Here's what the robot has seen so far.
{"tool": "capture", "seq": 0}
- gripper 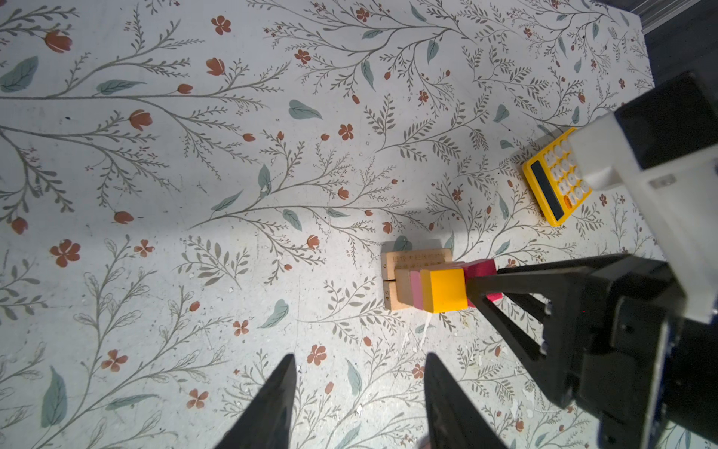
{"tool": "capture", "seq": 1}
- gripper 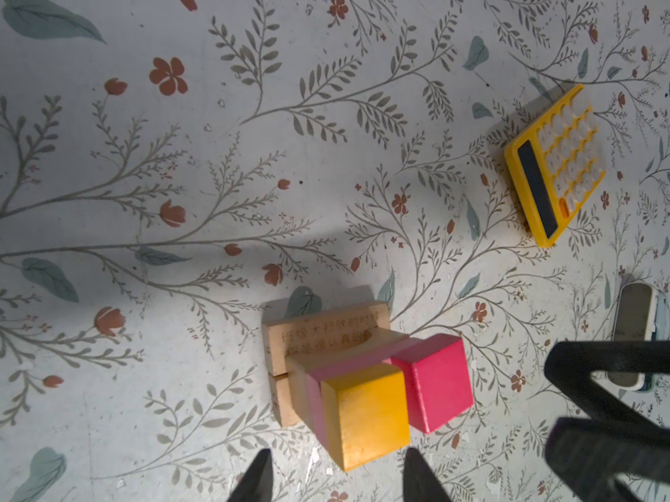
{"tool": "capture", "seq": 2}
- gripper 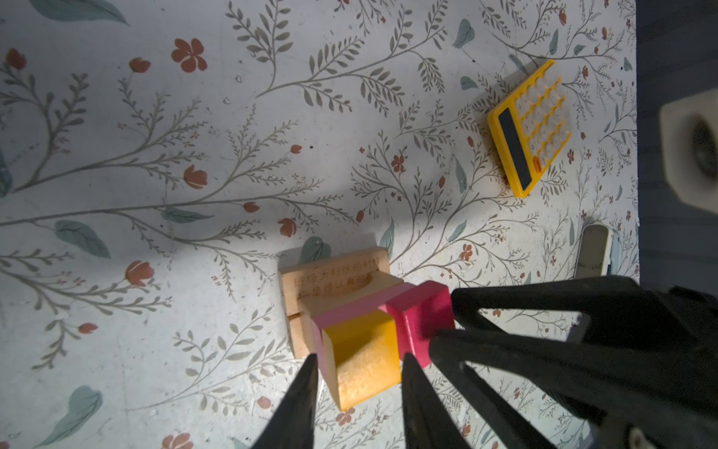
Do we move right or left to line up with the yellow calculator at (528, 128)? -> Right.
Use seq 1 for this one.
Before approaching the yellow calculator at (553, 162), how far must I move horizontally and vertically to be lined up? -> 18.1 centimeters to the right, 5.5 centimeters up.
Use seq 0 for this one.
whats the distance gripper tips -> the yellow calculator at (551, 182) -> About 35.1 centimeters.
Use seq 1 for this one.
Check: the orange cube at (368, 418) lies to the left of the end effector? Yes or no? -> No.
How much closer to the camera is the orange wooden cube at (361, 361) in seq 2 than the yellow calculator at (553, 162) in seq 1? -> 15.6 centimeters.
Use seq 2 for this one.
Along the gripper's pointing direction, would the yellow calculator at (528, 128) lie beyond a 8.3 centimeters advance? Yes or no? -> Yes.
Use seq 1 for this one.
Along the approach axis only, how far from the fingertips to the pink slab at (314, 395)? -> About 3.8 centimeters.
